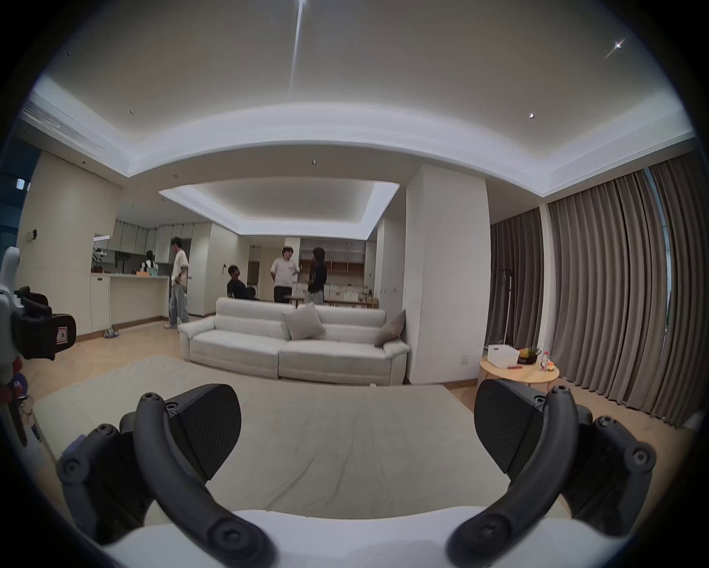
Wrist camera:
Question: Depth estimate for the spot at pixel column 303, row 268, please.
Options: 6.03 metres | 8.91 metres
Answer: 6.03 metres

Question: Depth estimate for the spot at pixel column 384, row 457, please.
Options: 0.37 metres | 0.55 metres | 1.17 metres | 0.80 metres
Answer: 0.55 metres

Question: Depth estimate for the spot at pixel column 524, row 271, please.
Options: 8.37 metres | 4.70 metres | 2.65 metres | 1.49 metres
Answer: 2.65 metres

Question: Depth estimate for the spot at pixel column 324, row 162, please.
Options: 2.87 metres | 4.06 metres | 2.03 metres | 5.74 metres
Answer: 2.03 metres

Question: Depth estimate for the spot at pixel column 495, row 256, please.
Options: 1.60 metres | 3.36 metres | 7.03 metres | 0.77 metres
Answer: 3.36 metres

Question: Depth estimate for the spot at pixel column 493, row 125, please.
Options: 0.90 metres | 1.47 metres
Answer: 1.47 metres

